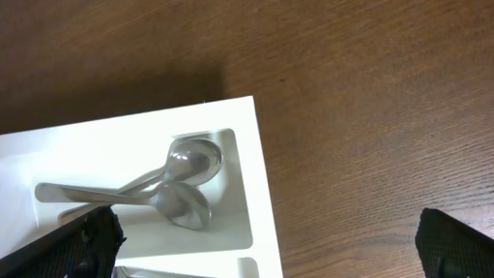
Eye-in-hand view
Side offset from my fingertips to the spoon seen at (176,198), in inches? 3 inches left
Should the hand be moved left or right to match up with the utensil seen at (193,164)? left
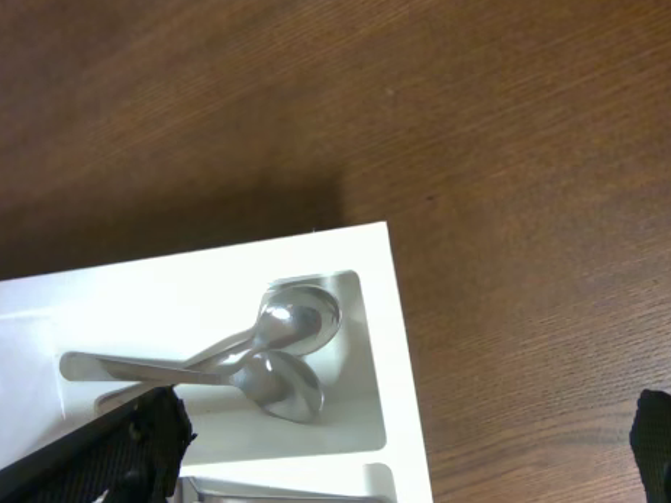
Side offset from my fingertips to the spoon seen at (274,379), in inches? 3 inches left
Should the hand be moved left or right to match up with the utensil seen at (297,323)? left
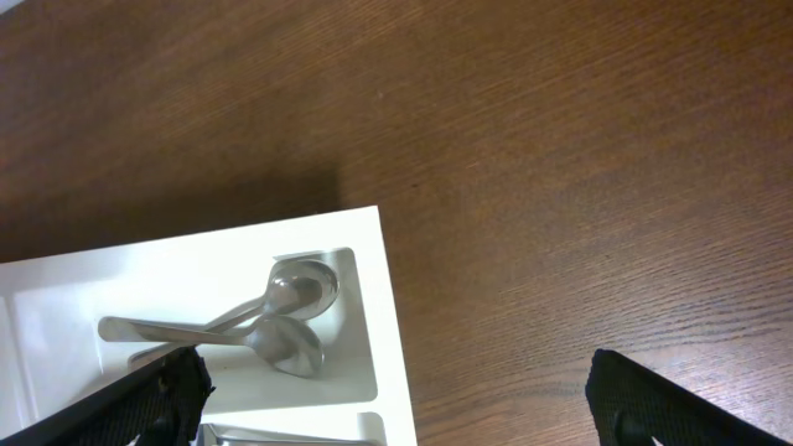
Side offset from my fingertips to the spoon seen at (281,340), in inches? 3 inches left
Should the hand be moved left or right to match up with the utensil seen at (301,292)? left
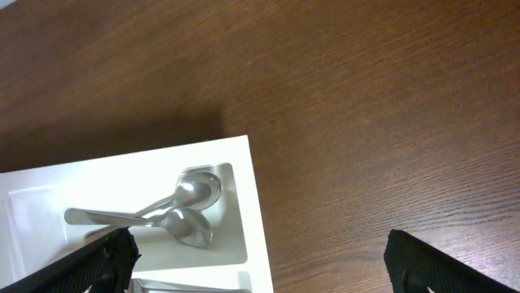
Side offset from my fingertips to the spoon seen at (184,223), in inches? 3 inches left
